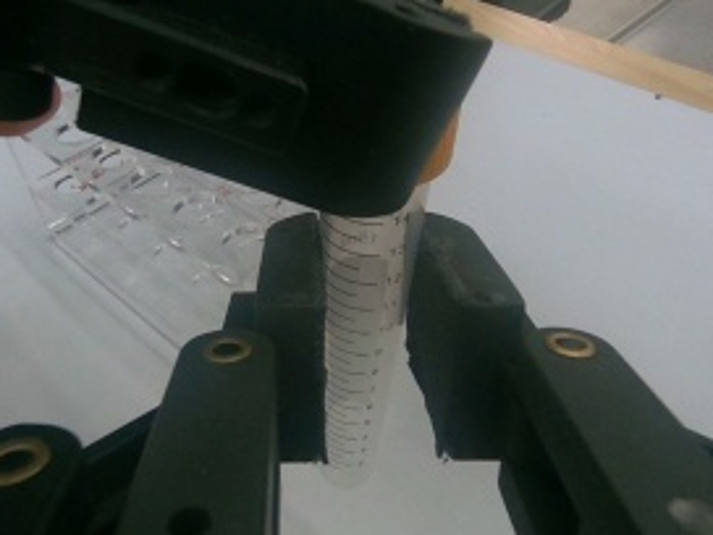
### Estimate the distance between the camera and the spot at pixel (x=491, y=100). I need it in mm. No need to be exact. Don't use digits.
three hundred seventy-four millimetres

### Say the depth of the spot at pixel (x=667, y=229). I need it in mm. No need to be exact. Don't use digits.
two hundred ninety-four millimetres

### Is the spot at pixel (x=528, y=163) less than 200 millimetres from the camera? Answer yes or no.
no

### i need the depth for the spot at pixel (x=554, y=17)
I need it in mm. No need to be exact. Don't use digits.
one thousand nine hundred twenty-three millimetres

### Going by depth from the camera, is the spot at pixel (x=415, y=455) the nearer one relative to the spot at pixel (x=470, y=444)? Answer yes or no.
no

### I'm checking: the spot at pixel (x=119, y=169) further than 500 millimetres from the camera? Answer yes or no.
no

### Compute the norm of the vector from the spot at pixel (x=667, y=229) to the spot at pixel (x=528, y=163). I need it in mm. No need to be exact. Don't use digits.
seventy-nine millimetres

